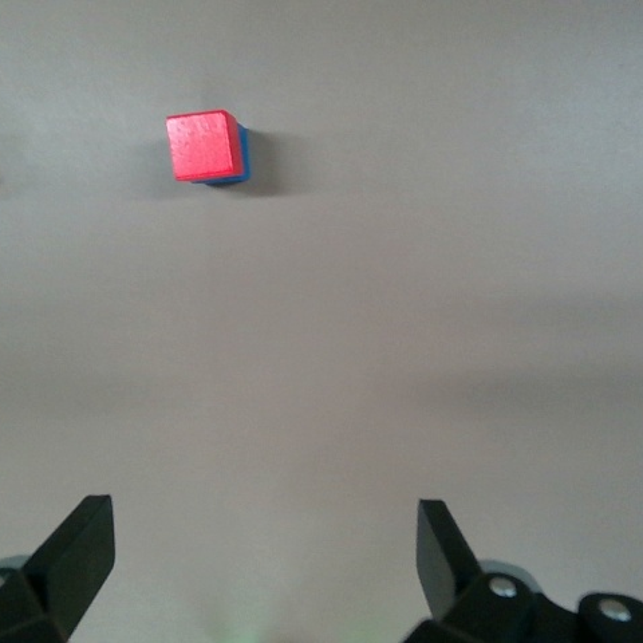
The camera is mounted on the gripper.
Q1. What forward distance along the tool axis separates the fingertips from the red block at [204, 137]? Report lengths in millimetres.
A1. The red block at [204, 137] is 274 millimetres ahead.

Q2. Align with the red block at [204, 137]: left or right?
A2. Pretty sure it's left.

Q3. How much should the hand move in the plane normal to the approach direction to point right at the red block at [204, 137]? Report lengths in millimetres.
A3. It's 67 millimetres left and 179 millimetres up.

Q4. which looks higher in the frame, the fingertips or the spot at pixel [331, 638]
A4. In the frame, the fingertips appear higher than the spot at pixel [331, 638].

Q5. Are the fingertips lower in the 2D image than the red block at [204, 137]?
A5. Yes.

